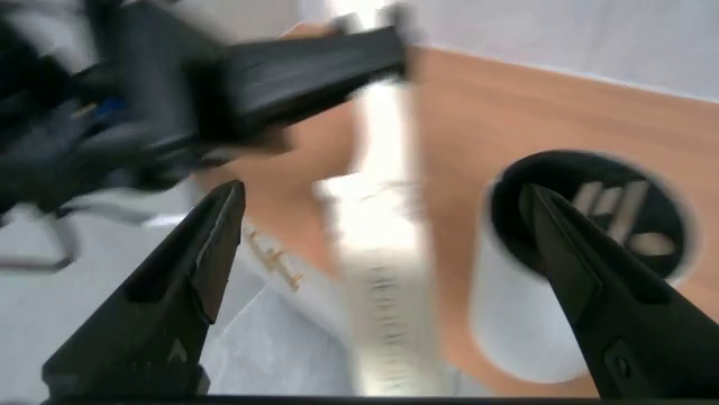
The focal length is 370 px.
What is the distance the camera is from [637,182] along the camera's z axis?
298 mm

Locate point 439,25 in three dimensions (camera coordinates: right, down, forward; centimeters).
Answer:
(19.2, -40.9, 83.7)

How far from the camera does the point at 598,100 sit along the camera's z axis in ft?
2.27

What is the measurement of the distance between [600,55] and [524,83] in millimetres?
146

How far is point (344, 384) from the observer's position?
48.51 inches

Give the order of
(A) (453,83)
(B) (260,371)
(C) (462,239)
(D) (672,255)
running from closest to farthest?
(D) (672,255) → (C) (462,239) → (A) (453,83) → (B) (260,371)

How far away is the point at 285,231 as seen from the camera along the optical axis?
0.62 m

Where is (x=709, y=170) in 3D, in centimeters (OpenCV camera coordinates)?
(52.4, -4.7, 53.3)

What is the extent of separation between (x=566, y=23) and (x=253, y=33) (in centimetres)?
74.4

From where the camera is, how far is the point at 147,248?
39.69 inches

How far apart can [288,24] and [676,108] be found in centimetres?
92.9

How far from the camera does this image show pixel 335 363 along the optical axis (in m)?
1.28

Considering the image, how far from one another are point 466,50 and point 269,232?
609mm

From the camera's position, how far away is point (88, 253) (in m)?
0.92

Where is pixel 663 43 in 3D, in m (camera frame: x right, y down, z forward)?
(0.505, -0.262, 0.591)

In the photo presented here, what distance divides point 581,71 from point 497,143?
0.784ft

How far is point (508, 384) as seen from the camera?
40.0 cm

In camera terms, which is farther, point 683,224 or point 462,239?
point 462,239

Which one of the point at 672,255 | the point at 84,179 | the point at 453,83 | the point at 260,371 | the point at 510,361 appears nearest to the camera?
the point at 84,179

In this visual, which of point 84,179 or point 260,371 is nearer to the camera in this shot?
point 84,179

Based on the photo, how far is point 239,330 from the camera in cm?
148.0

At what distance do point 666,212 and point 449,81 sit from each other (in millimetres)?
634
